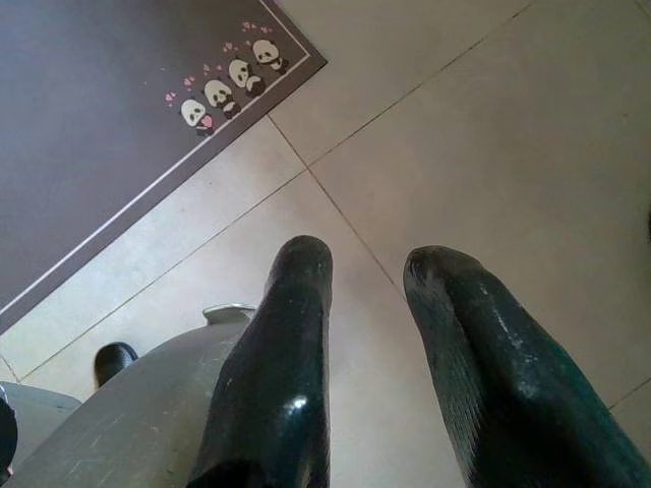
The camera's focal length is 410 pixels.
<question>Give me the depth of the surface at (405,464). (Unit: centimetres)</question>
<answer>62.1</answer>
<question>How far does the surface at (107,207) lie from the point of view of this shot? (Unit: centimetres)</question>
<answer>65.2</answer>
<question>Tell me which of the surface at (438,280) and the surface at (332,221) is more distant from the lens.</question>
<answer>surface at (332,221)</answer>
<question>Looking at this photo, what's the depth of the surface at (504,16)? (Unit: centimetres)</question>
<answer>67.5</answer>
